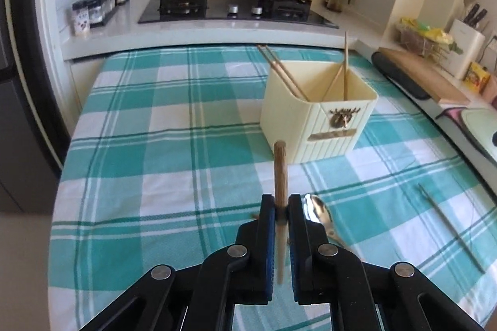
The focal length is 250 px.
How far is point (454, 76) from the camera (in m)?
0.87
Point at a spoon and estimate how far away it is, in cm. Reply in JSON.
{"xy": [315, 209], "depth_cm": 32.6}
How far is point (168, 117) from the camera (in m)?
0.43
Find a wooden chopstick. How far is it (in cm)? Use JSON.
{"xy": [426, 195], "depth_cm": 40.8}
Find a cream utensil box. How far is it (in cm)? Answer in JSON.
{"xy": [326, 126], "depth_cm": 36.8}
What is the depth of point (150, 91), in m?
0.48
